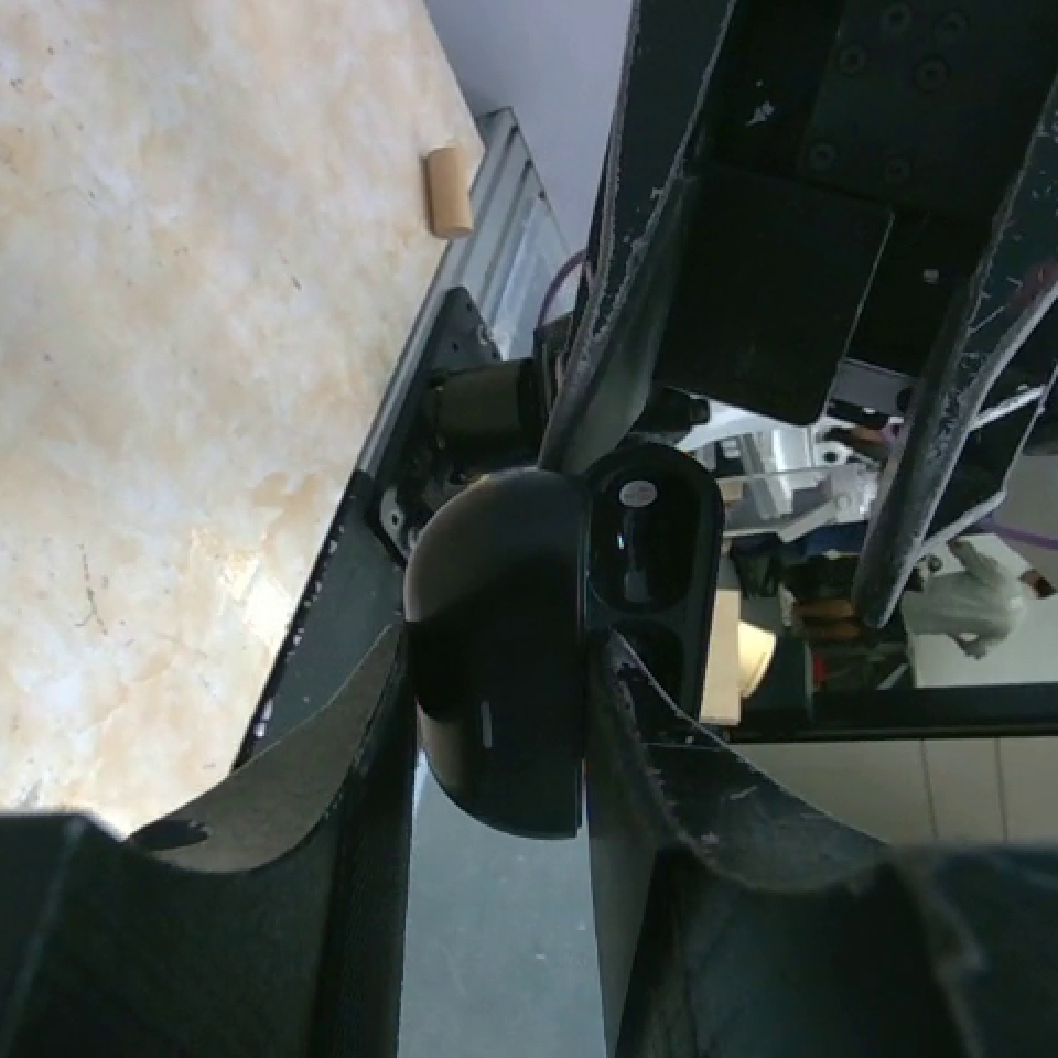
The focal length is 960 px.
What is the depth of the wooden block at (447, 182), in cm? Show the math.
Physical size ~ 5.8 cm
Edges: (446, 148), (451, 239)
Apparent size = sqrt((451 - 446)**2 + (239 - 148)**2) = 91 px
Depth = focal length * physical size / apparent size = 960 * 5.8 / 91 = 61.2 cm
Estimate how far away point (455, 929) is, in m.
0.516
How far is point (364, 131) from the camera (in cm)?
53.2
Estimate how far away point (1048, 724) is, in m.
4.031
